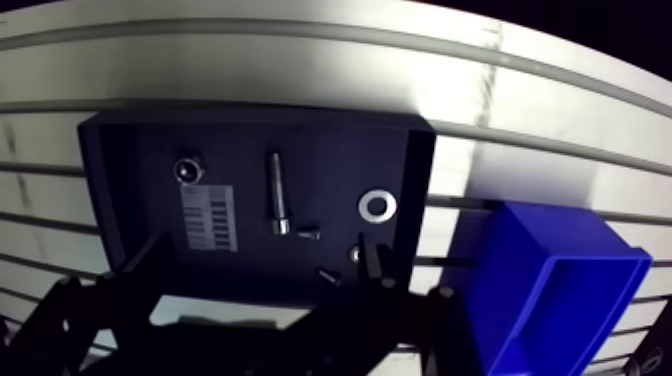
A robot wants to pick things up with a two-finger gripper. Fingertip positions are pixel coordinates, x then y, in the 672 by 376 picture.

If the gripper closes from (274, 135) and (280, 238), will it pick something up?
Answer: Yes

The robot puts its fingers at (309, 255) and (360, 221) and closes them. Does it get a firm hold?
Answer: No

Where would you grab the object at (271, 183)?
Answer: [[251, 194], [308, 196]]

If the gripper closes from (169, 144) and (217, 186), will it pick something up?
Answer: Yes

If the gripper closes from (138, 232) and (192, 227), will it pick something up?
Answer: No

